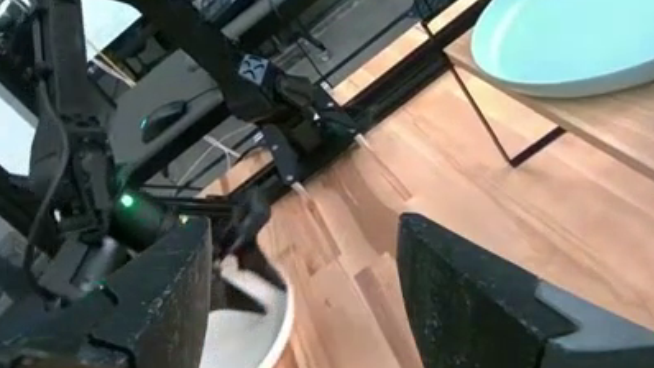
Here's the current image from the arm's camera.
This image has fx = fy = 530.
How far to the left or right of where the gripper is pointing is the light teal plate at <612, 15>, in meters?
0.231 m to the right to line up with the light teal plate at <612, 15>.

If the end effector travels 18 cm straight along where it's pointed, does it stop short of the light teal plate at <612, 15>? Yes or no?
yes

